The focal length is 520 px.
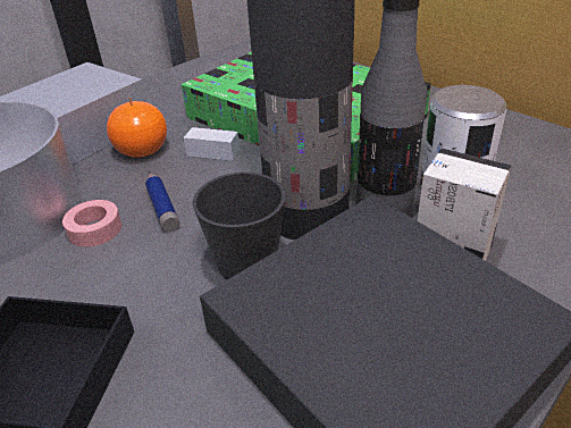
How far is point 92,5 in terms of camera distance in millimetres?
2474

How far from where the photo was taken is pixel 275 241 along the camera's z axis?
0.461m

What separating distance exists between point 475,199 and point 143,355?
29.6 centimetres

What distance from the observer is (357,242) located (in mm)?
451

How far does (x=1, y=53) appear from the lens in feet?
8.173

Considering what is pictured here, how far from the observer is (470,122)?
1.600 ft

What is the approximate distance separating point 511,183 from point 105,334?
44.8 cm

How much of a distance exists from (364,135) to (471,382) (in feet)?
0.781

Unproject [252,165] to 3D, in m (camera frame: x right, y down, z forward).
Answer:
(-0.040, -0.060, 0.637)

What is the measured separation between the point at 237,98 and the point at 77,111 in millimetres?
193

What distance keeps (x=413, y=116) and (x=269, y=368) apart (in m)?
0.249

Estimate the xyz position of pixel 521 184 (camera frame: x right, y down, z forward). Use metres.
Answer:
(0.267, -0.033, 0.579)

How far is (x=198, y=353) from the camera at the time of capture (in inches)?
16.64

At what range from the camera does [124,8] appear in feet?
8.273

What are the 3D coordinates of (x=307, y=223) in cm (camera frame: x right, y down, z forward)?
(2.1, 0.9, 50.7)

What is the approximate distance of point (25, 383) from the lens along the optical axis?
40.7 centimetres

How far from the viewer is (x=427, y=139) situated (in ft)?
1.773
